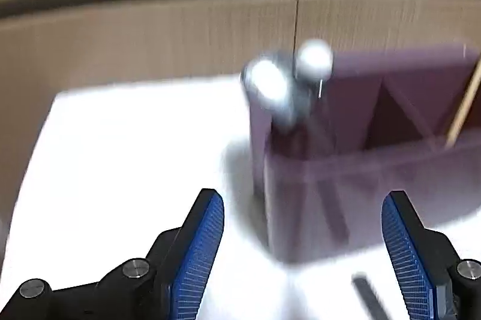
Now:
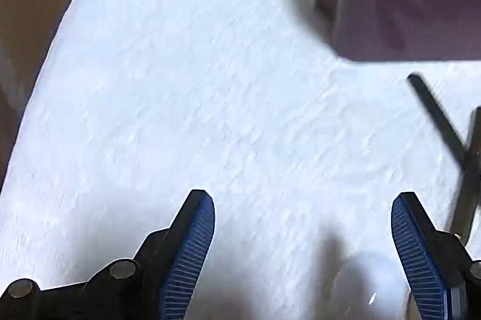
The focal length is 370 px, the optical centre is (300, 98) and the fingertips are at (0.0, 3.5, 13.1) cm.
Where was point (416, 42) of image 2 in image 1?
[362, 225]
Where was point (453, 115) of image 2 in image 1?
[398, 319]
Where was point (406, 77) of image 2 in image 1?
[350, 279]
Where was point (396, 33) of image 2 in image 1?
[339, 218]
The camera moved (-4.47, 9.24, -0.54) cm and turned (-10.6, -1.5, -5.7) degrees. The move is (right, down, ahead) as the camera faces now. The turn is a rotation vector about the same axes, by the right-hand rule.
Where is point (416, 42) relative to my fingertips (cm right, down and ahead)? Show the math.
In image 1: (362, 225)
Lens distortion: too large to triangulate
Depth ≈ 24.7 cm
Right of the camera ≈ 8.1 cm
Down from the camera ≈ -3.9 cm
Offset = (right, down, depth) − fingertips = (8.1, -3.9, 24.7) − (0.0, 3.5, 13.1) = (8.1, -7.4, 11.6) cm
Between the fingers? no
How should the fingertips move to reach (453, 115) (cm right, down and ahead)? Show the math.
In image 1: (398, 319)
Lens distortion: too large to triangulate
Depth ≈ 23.2 cm
Right of the camera ≈ 10.2 cm
Down from the camera ≈ 1.1 cm
Offset = (right, down, depth) − fingertips = (10.2, 1.1, 23.2) − (0.0, 3.5, 13.1) = (10.2, -2.4, 10.1) cm
Between the fingers? no
